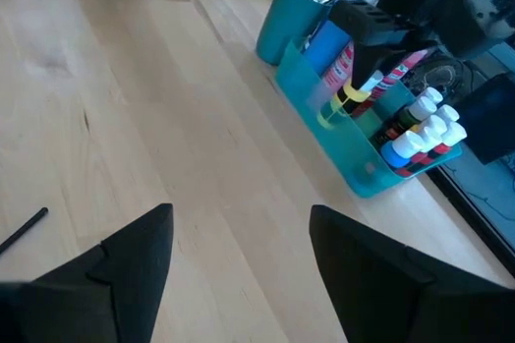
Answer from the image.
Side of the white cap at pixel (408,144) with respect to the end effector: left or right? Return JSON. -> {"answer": "right"}
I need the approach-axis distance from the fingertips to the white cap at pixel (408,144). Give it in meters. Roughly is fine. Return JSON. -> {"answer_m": 0.26}
